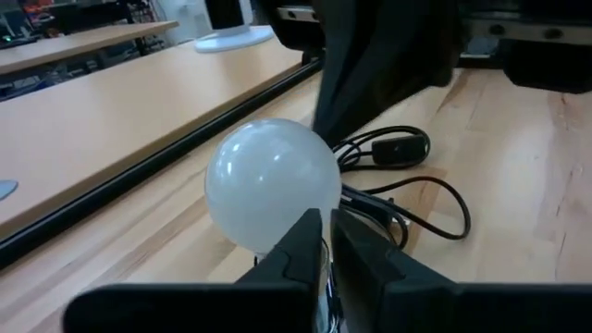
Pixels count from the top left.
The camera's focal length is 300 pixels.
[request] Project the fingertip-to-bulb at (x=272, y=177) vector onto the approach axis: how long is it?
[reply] 1.0 cm.
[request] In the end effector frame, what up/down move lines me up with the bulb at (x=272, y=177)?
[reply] Up 1.3 cm.
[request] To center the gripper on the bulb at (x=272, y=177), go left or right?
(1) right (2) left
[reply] (2)
